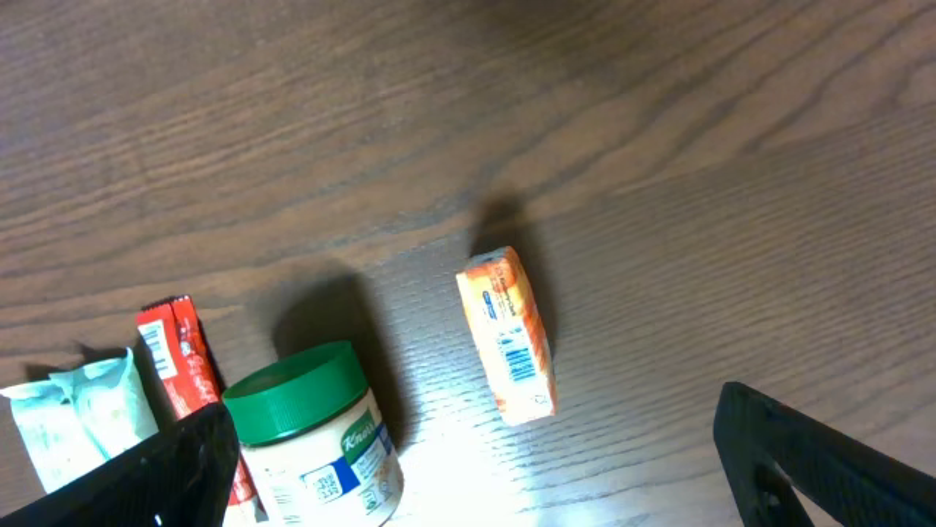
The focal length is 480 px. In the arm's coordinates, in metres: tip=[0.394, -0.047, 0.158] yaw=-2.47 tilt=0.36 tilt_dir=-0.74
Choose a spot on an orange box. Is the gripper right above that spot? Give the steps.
Orange box: at (499, 302)
Spot straight below the gripper: (480, 322)
Gap right in the picture ≈ 0.007 m
Gap up in the picture ≈ 0.009 m
Picture right, in the arm's axes = (cos(yaw), sin(yaw)) = (cos(-2.47), sin(-2.47)) = (-0.783, -0.622)
Picture up, in the arm's axes = (-sin(yaw), cos(yaw)) = (0.622, -0.783)
Move = gap right · picture right + gap up · picture up = 0.007 · (-0.783, -0.622) + 0.009 · (0.622, -0.783) = (0.000, -0.011) m
New position = tip + move = (0.394, -0.047) + (0.000, -0.011) = (0.394, -0.058) m
Length of the move = √(0.000² + (-0.011)²) = 0.011 m
Lined up (within 0.02 m)? 0.011 < 0.02, so yes
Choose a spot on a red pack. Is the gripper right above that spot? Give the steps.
Red pack: at (167, 321)
Spot straight below the gripper: (480, 322)
Gap right in the picture ≈ -0.180 m
Gap up in the picture ≈ -0.013 m
Picture right, in the arm's axes = (cos(yaw), sin(yaw)) = (cos(-2.47), sin(-2.47)) = (-0.783, -0.622)
Picture up, in the arm's axes = (-sin(yaw), cos(yaw)) = (0.622, -0.783)
Move = gap right · picture right + gap up · picture up = -0.180 · (-0.783, -0.622) + (-0.013) · (0.622, -0.783) = (0.133, 0.122) m
New position = tip + move = (0.394, -0.047) + (0.133, 0.122) = (0.527, 0.075) m
Length of the move = √(0.133² + 0.122²) = 0.180 m
Lined up (within 0.02 m)? 0.180 ≥ 0.02, so no
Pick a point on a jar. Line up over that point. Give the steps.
Jar: at (316, 447)
Spot straight below the gripper: (480, 322)
Gap right in the picture ≈ -0.072 m
Gap up in the picture ≈ -0.055 m
Picture right, in the arm's axes = (cos(yaw), sin(yaw)) = (cos(-2.47), sin(-2.47)) = (-0.783, -0.622)
Picture up, in the arm's axes = (-sin(yaw), cos(yaw)) = (0.622, -0.783)
Move = gap right · picture right + gap up · picture up = -0.072 · (-0.783, -0.622) + (-0.055) · (0.622, -0.783) = (0.022, 0.088) m
New position = tip + move = (0.394, -0.047) + (0.022, 0.088) = (0.416, 0.041) m
Length of the move = √(0.022² + 0.088²) = 0.091 m
Already lined up (within 0.02 m)? 0.091 ≥ 0.02, so no
